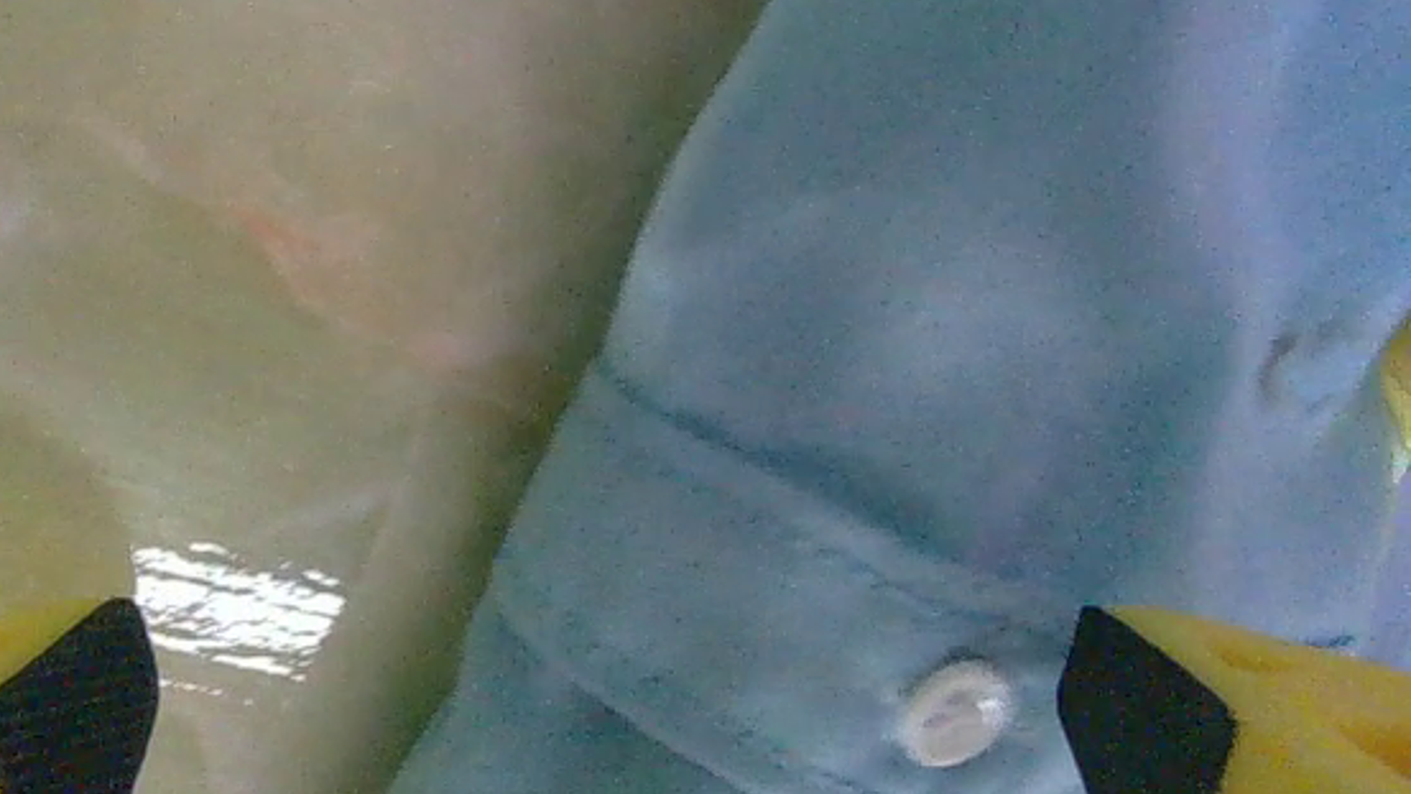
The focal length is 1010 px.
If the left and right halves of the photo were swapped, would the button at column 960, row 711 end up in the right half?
no
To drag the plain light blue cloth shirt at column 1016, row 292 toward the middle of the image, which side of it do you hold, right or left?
left
